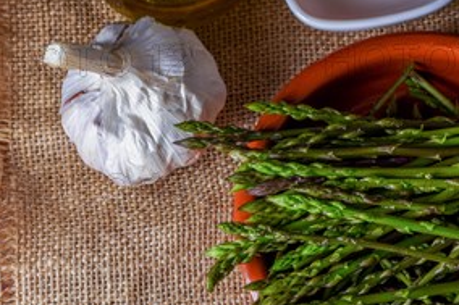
Can you tell how far the garlic bulb is from the camera (inches)?

22.9 inches

How far away does the bunch of wild asparagus sit from the point where this was shot (inches)?

22.4 inches

If I'm looking through this camera, how far away is the surface at (47, 276) (inches)?

24.6 inches

Is the surface at (193, 4) less than 50 inches out from the lens? Answer yes or no.

Yes

the depth at the surface at (359, 246) (inches)?

22.2 inches

If I'm looking through this camera, how far away is the surface at (414, 242) (inches)?

22.4 inches

What is the distance between the bunch of wild asparagus at pixel (396, 229) and the garlic bulb at pixel (136, 97), measured point to point (inches)?

4.4 inches

